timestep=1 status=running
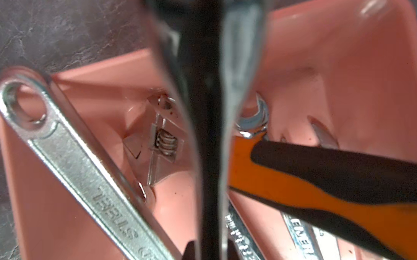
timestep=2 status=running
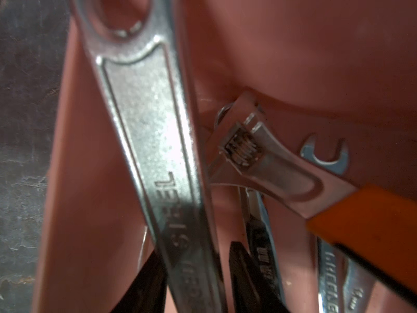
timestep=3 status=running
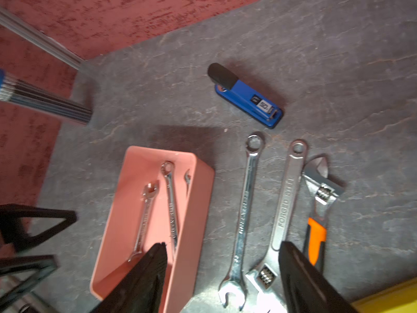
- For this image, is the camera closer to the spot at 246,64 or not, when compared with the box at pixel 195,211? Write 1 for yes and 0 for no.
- 0
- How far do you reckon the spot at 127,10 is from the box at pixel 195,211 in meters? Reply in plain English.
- Just about 0.523 metres.
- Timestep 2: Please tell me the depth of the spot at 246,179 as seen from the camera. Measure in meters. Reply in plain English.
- Looks like 0.090 metres.
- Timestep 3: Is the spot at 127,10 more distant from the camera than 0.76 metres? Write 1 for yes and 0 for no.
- 0
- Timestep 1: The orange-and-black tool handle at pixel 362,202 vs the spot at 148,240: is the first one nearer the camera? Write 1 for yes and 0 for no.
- 1
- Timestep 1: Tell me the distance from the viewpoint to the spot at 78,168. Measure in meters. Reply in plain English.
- Depth: 0.107 metres.
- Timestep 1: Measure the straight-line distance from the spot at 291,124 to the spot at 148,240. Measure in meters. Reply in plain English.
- ~0.102 metres
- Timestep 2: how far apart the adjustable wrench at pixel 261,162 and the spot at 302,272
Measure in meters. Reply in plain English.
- It's about 0.079 metres.
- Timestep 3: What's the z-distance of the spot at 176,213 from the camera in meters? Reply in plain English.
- The spot at 176,213 sits about 0.353 metres away.
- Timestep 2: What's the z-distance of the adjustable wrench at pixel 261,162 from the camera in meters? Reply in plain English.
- About 0.084 metres from the camera.
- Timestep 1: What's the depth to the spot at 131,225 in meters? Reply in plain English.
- Looks like 0.117 metres.
